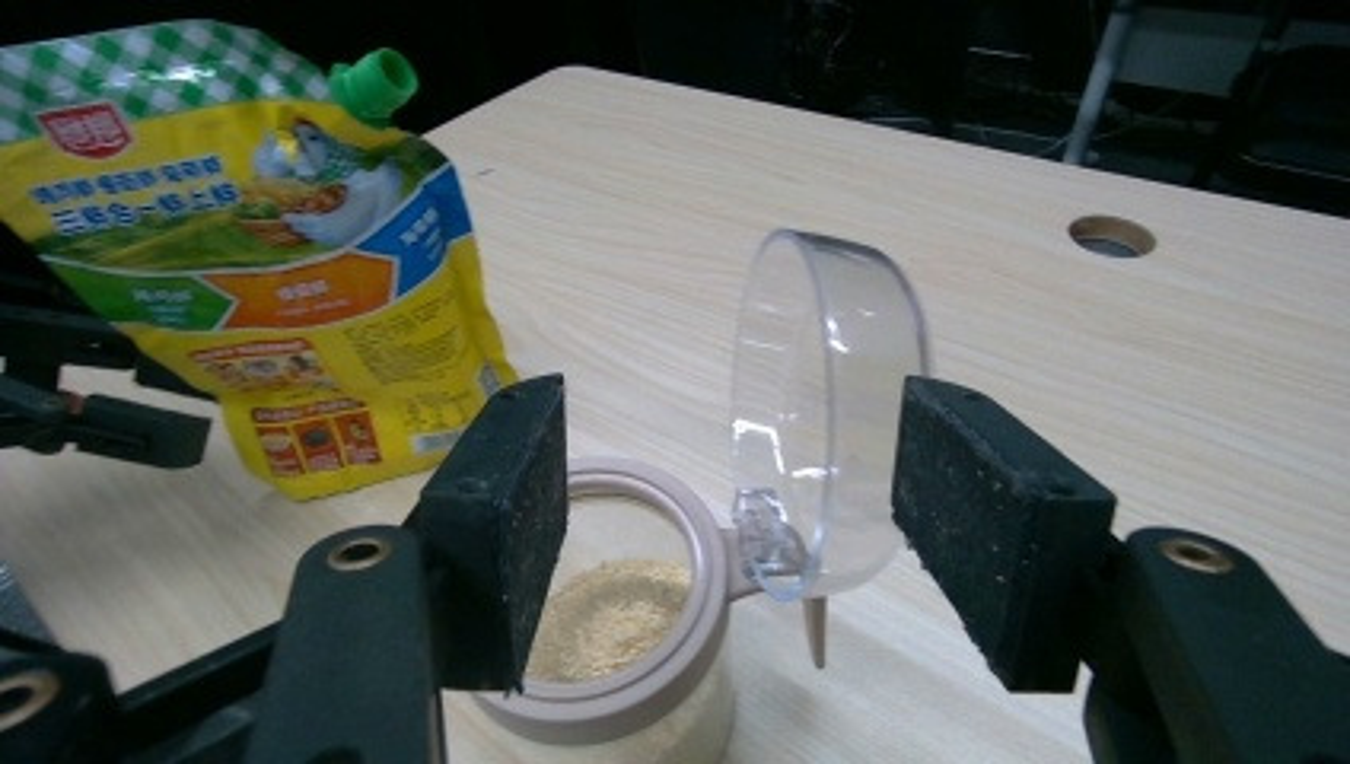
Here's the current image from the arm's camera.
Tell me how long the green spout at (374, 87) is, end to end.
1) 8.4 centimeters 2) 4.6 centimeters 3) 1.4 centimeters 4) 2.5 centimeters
4) 2.5 centimeters
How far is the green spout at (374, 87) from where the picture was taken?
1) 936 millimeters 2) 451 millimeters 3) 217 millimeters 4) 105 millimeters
3) 217 millimeters
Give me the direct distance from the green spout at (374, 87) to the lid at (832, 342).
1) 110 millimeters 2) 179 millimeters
2) 179 millimeters
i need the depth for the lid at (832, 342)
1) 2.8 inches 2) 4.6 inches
2) 4.6 inches
